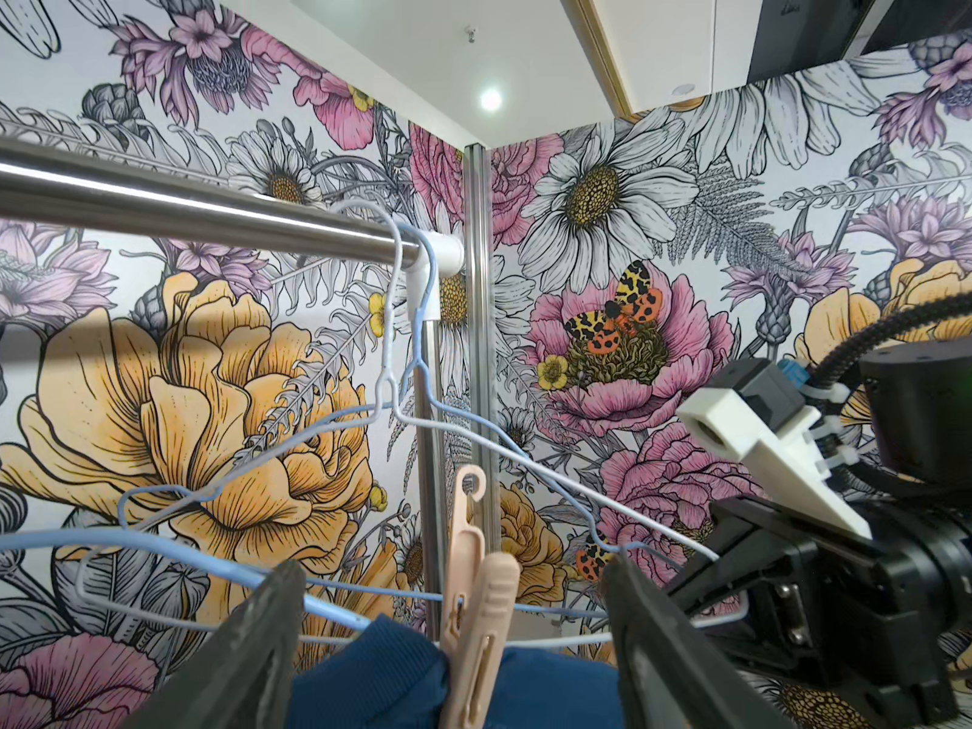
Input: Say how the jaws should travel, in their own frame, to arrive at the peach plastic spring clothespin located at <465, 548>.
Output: Right: 0.2 centimetres, down: 3.8 centimetres and forward: 4.0 centimetres
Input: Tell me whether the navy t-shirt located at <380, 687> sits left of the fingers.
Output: Yep
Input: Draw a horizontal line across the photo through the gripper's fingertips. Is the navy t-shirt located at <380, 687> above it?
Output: Nope
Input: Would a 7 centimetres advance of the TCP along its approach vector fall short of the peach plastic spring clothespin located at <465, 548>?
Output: Nope
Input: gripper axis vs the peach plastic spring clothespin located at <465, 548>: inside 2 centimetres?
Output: Nope
